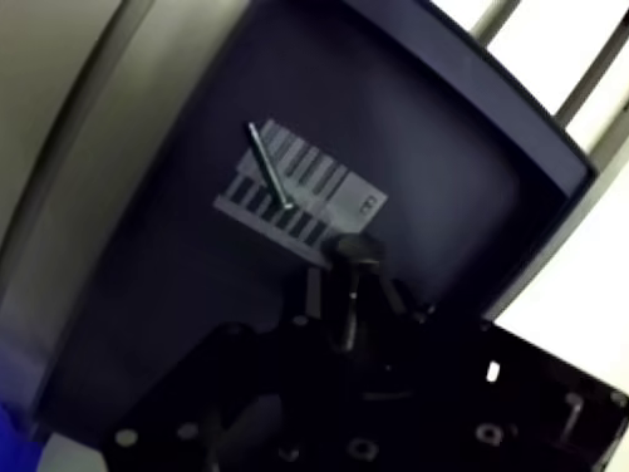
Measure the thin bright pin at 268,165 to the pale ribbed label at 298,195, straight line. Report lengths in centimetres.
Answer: Around 1.6 cm
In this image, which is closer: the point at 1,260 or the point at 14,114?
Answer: The point at 14,114
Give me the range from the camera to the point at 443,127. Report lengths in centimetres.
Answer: Around 15.9 cm
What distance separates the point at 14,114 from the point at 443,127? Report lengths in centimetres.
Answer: Around 14.9 cm
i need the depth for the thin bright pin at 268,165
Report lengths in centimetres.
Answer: Around 15.3 cm
